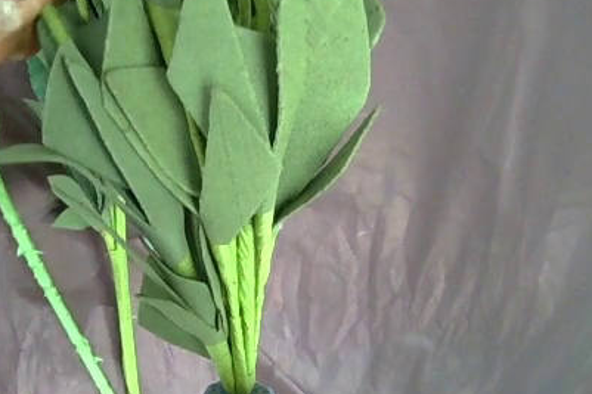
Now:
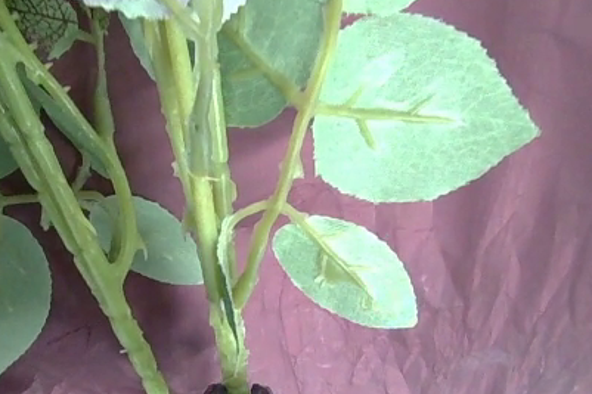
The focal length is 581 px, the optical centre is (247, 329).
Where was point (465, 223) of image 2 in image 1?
[420, 244]
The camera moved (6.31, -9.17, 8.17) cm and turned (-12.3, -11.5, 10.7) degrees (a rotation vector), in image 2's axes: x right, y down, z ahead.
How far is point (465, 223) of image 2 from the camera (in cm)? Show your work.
Same point in image 1: (420, 244)
Lens distortion: small
Corrected for the turn = (420, 244) rotated by (12.3, 11.5, -10.7) degrees = (538, 48)
Parallax in y = 48 - 223 = -175 px
Pixels from centre = 48 - 329 = -281 px
Depth = (focal length * move down - pixels from centre * move ahead) / parallax = (581 * (-9.17) - (-281) * 8.17) / (-175) = (-5327.77 - (-2295.77)) / (-175) = -3032 / (-175) = 17.3 cm
